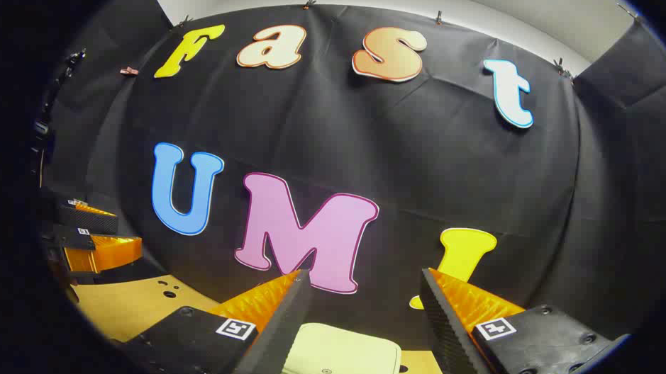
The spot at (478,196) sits 475mm from the camera.
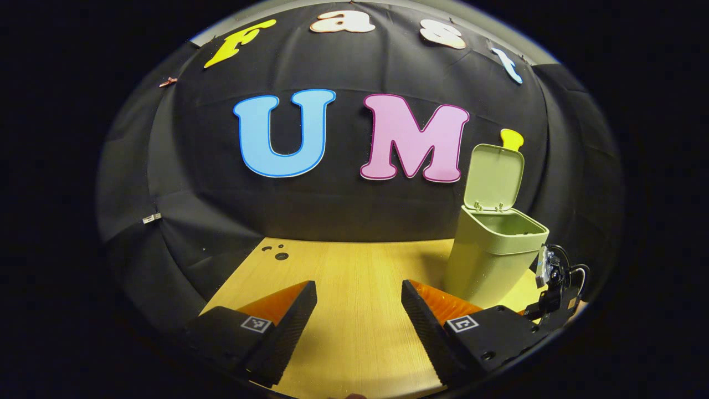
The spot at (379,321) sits 351mm from the camera.
